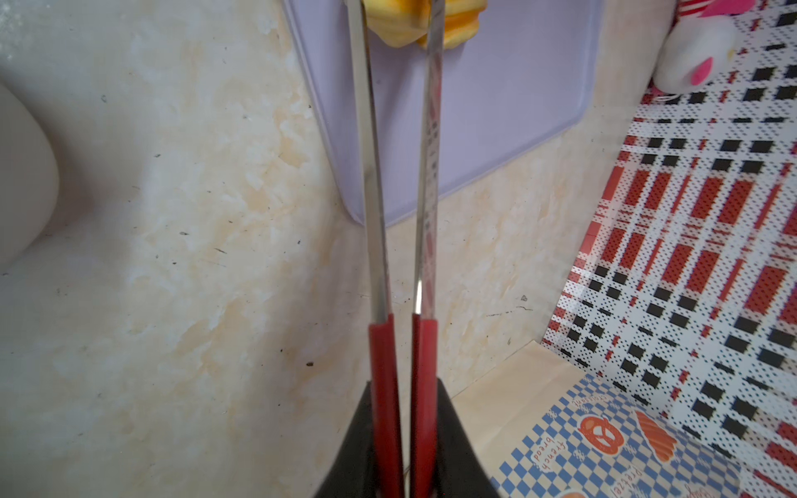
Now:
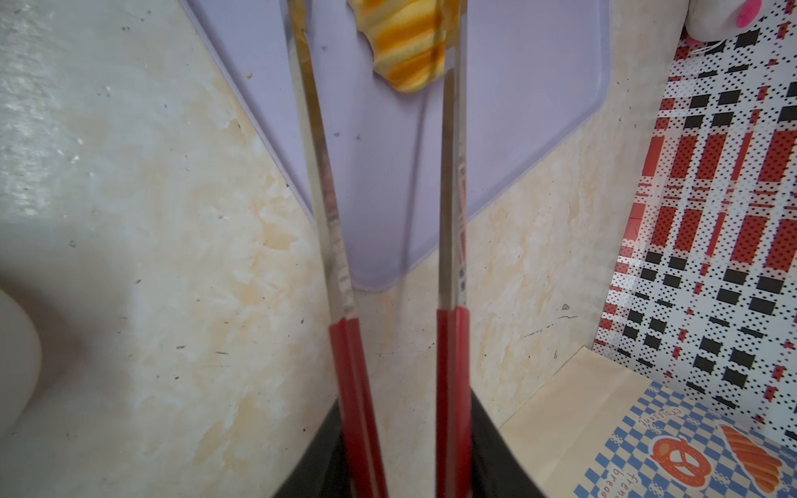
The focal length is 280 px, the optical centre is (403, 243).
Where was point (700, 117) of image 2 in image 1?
[654, 156]
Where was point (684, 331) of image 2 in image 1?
[617, 337]
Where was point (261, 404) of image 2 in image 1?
[247, 313]
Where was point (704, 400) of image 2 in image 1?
[625, 395]
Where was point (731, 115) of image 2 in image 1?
[677, 158]
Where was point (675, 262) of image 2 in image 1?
[618, 277]
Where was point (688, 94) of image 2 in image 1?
[647, 135]
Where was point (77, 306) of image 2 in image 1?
[96, 162]
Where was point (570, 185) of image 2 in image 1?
[544, 186]
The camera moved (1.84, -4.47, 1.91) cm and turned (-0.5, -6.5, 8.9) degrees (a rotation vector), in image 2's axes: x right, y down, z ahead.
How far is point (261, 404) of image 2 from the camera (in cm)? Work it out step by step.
In image 1: (247, 313)
Lens distortion: small, but non-square pixels can throw off triangulation
Depth: about 19.7 cm
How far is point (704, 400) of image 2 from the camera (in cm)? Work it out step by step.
In image 1: (625, 395)
Lens distortion: small, but non-square pixels can throw off triangulation
Depth: about 45.1 cm
